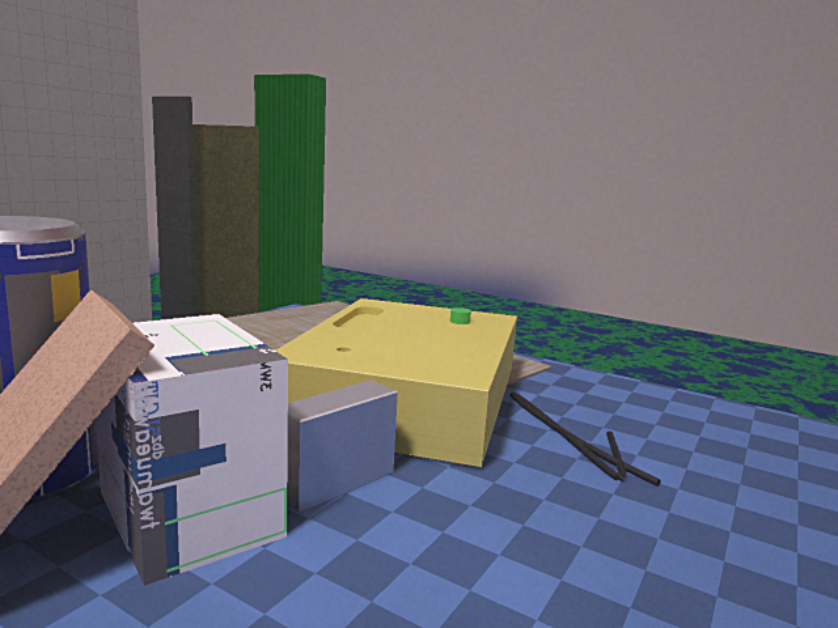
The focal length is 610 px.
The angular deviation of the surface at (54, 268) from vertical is 0 deg.
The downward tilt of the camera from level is 14 deg.
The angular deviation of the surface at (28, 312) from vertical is 0 deg.
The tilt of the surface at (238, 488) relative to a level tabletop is 90 deg.
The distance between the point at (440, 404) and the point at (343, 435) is 6.0 centimeters.
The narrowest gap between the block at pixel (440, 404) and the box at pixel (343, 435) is 0.8 centimeters.
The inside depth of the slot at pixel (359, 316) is 0.6 centimeters.
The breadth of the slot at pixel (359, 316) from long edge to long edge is 2.2 centimeters.
